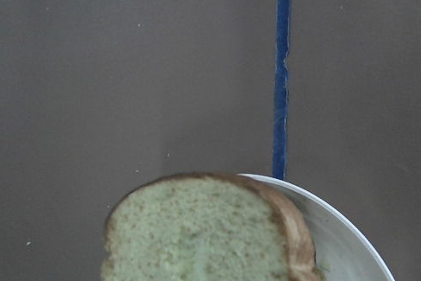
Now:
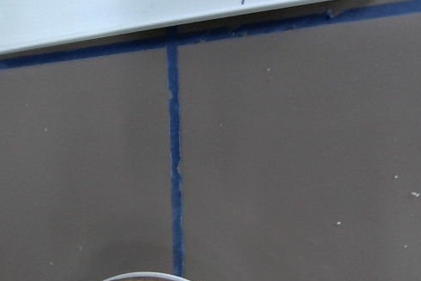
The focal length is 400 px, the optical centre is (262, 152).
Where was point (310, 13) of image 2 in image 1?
out of view
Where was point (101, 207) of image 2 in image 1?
[194, 110]
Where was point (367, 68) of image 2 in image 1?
out of view
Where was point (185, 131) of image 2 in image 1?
[295, 17]
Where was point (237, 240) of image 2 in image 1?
[353, 148]
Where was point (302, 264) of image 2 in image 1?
out of view
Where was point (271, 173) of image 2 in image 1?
[404, 63]
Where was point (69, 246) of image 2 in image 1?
[157, 153]
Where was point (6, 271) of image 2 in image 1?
[92, 178]
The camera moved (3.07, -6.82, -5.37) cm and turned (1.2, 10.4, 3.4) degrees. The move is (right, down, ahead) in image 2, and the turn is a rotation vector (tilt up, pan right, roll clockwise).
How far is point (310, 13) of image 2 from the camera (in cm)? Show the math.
Match in image 1: out of view, so can't triangulate
Depth by eye ~ 30.5 cm
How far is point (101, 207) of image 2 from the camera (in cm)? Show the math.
Match in image 1: (194, 110)
Lens distortion: small
Without the rotation = (194, 110) rotated by (-1.2, -10.4, -3.4) degrees = (114, 123)
Disparity in y = 123 - 207 = -84 px
Pixels from centre = 123 - 152 = -29 px
Depth = (focal length * move down - pixels from centre * move ahead) / disparity = (400 * (-6.82) - (-29) * (-5.37)) / (-84) = (-2728 - 155.73) / (-84) = -2883.73 / (-84) = 34.3 cm
